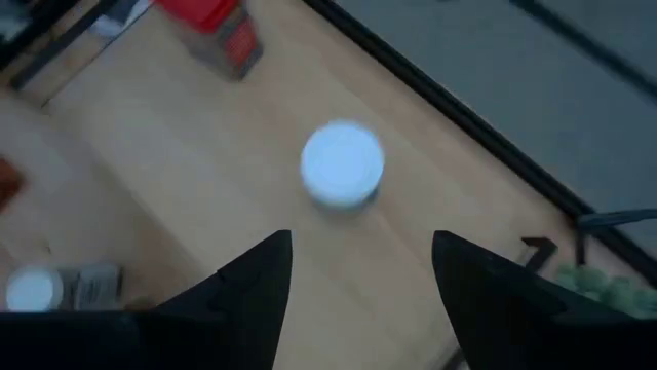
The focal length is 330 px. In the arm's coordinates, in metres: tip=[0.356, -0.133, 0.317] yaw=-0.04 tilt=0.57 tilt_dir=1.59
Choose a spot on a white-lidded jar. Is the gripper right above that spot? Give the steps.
White-lidded jar: pixel (343, 159)
Going straight down, the gripper lands at: (351, 252)
Offset right in the image: about -0.007 m
Offset up in the image: about 0.047 m
Image right, in the arm's axes = (cos(yaw), sin(yaw)) = (cos(-0.04), sin(-0.04)) = (0.999, -0.040)
Image up, in the arm's axes = (-sin(yaw), cos(yaw)) = (0.040, 0.999)
Move = offset right * image right + offset up * image up = -0.007 * (0.999, -0.040) + 0.047 * (0.040, 0.999) = (-0.005, 0.047) m
Goal = tip + move = (0.356, -0.133) + (-0.005, 0.047) = (0.351, -0.086) m
Length of the move = sqrt((-0.005)^2 + 0.047^2) = 0.047 m
Lined up (within 0.02 m)? 0.047 >= 0.02, so no
